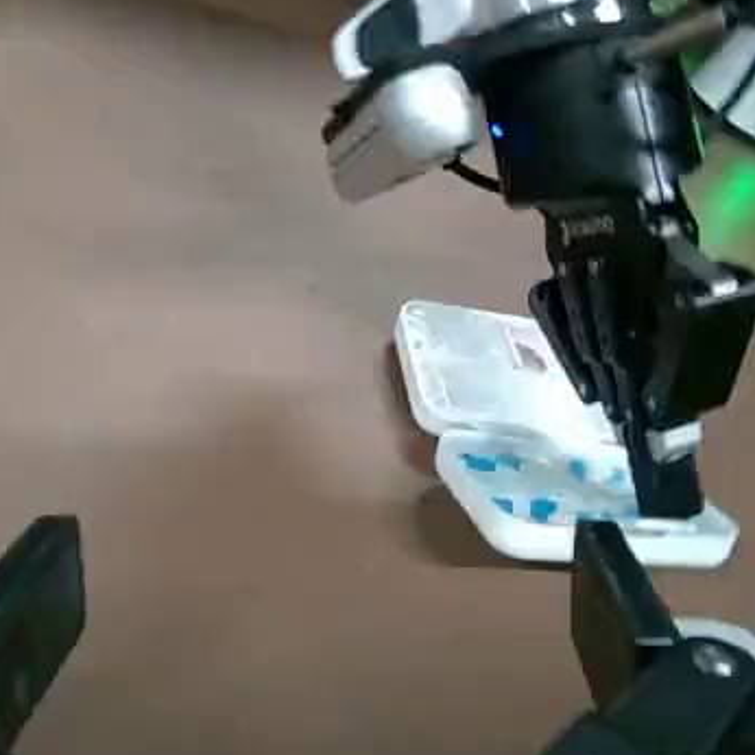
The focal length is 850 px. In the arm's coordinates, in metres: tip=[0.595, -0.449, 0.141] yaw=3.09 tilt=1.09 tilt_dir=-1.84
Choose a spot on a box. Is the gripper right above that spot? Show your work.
Box: at (537, 474)
Spot straight below the gripper: below the picture
Gap right in the picture ≈ 0.126 m
Gap up in the picture ≈ 0.136 m
Picture right, in the arm's axes = (cos(yaw), sin(yaw)) = (cos(3.09), sin(3.09)) = (-0.999, 0.052)
Picture up, in the arm's axes = (-sin(yaw), cos(yaw)) = (-0.052, -0.999)
Move = gap right * picture right + gap up * picture up = 0.126 * (-0.999, 0.052) + 0.136 * (-0.052, -0.999) = (-0.133, -0.129) m
Target = tip + move = (0.595, -0.449) + (-0.133, -0.129) = (0.462, -0.578) m
Distance to move = sqrt((-0.133)^2 + (-0.129)^2) = 0.185 m
Lined up (within 0.02 m)? 0.185 >= 0.02, so no
